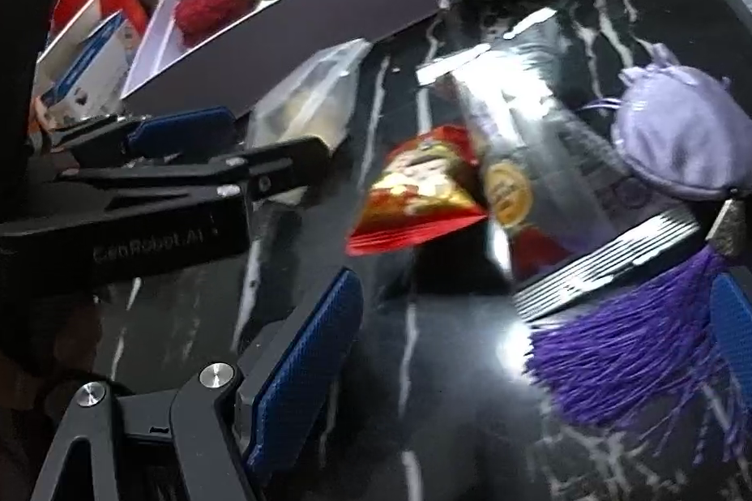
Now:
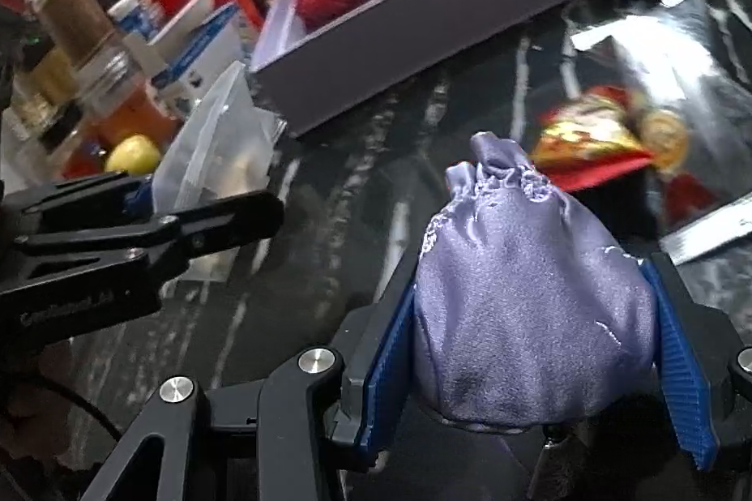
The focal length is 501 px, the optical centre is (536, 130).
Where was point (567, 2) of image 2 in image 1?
[434, 17]
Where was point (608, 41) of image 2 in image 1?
[448, 79]
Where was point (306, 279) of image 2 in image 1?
[173, 317]
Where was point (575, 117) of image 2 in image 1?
[405, 168]
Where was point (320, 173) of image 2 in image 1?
hidden
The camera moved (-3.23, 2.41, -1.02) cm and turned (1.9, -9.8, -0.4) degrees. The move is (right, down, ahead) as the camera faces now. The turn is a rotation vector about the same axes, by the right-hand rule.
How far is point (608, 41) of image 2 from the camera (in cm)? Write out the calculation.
Match in image 1: (448, 79)
Lens distortion: small
Without the rotation = (448, 79) rotated by (-1.9, 9.8, 0.4) degrees = (535, 96)
Shift in x = 535 - 608 = -73 px
Pixels from centre = 535 - 536 = -1 px
Depth = (focal length * move right - pixels from centre * move ahead) / shift = (501 * (-3.23) - (-1) * (-1.02)) / (-73) = (-1618.23 - 1.02) / (-73) = -1619.25 / (-73) = 22.2 cm
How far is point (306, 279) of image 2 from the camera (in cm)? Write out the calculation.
Match in image 1: (173, 317)
Lens distortion: too large to triangulate
Depth by eye: about 22.0 cm
